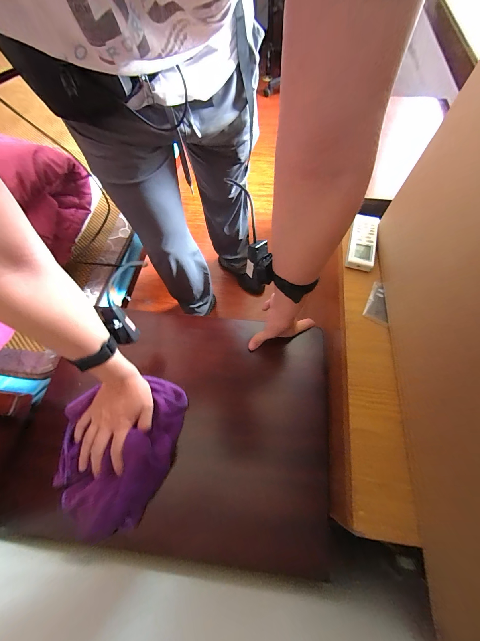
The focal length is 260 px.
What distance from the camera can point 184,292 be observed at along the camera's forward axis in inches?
34.32

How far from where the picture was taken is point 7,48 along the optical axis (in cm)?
35.0

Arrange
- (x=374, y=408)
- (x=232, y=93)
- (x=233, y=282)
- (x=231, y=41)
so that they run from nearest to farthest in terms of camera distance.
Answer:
1. (x=374, y=408)
2. (x=231, y=41)
3. (x=232, y=93)
4. (x=233, y=282)

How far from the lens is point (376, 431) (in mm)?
353

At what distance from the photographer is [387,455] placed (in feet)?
1.123

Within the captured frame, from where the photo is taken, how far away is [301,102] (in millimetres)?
189

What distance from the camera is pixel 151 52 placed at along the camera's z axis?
0.739 ft

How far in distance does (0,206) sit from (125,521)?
436 millimetres

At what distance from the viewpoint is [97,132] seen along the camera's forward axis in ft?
1.430

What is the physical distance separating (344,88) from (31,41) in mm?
225

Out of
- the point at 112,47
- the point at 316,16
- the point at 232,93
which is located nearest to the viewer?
the point at 316,16

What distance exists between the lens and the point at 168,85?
390 mm

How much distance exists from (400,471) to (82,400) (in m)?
0.507

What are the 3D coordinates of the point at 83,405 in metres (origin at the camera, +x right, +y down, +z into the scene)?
(-0.276, 0.149, 0.454)

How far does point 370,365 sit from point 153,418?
364 mm

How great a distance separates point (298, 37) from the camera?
170 mm

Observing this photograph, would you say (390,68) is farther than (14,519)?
No

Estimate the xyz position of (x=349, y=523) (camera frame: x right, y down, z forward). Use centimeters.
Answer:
(13.6, 25.1, 32.0)

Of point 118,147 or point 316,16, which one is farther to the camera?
point 118,147

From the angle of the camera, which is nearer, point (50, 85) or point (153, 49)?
point (153, 49)

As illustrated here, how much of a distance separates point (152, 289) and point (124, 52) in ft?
3.213

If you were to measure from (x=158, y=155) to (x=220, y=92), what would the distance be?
0.153 metres

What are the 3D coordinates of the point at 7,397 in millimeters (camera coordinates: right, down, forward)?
(-387, 128, 430)
